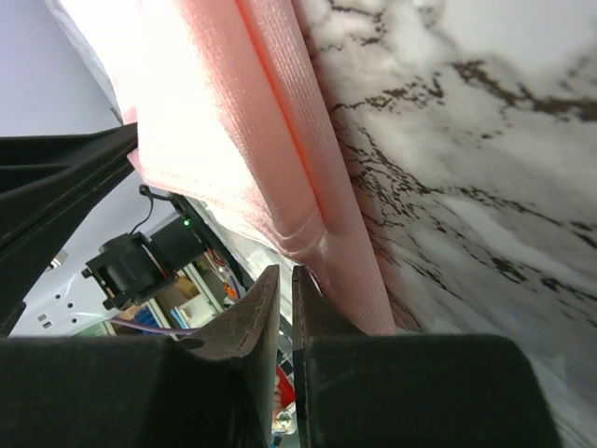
The TCP must translate sideways to align with the shiny salmon-pink satin napkin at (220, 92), by 1 cm left.
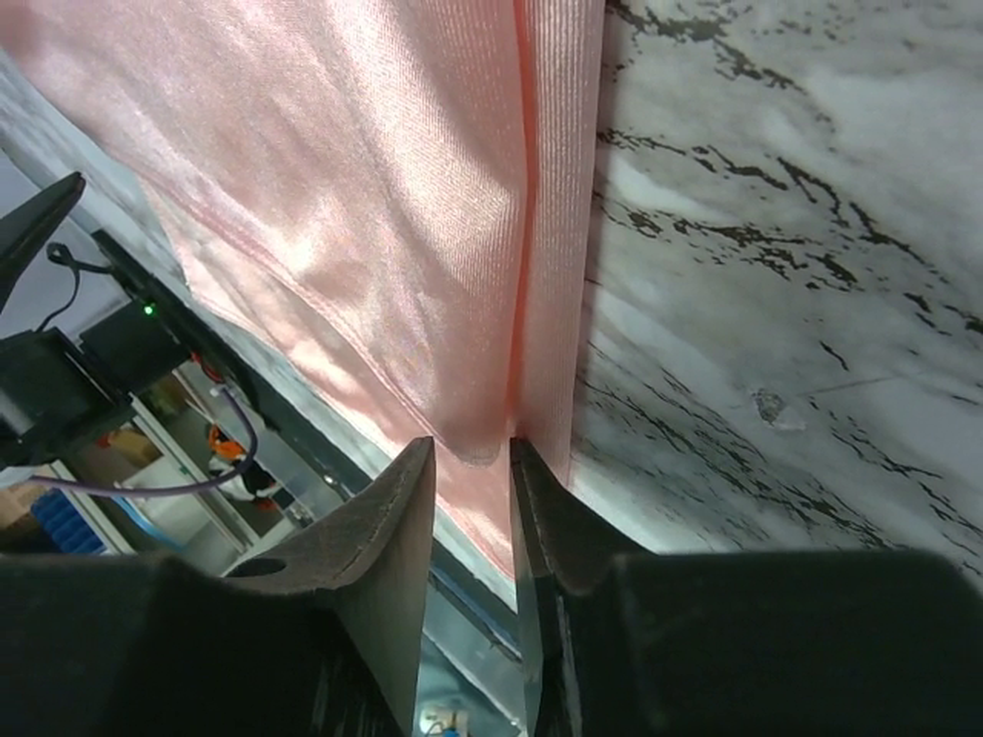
The TCP must translate sideways to align with the shiny salmon-pink satin napkin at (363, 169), by 2 cm left.
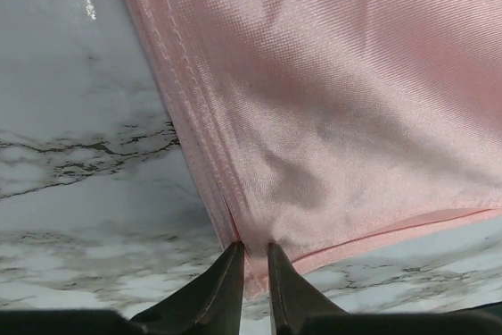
The TCP must translate sideways to align with the cloth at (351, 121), by 3 cm right.
